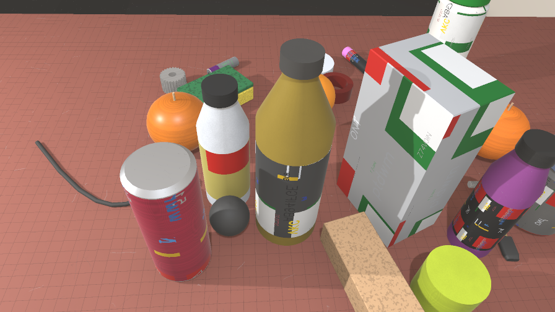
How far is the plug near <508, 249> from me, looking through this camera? about 38.2cm
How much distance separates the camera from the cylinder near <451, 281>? about 31.3cm
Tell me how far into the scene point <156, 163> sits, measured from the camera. about 27.1cm
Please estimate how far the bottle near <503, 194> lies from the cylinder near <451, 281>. about 8.3cm
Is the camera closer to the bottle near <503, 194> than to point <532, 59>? yes
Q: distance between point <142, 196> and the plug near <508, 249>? about 35.0cm
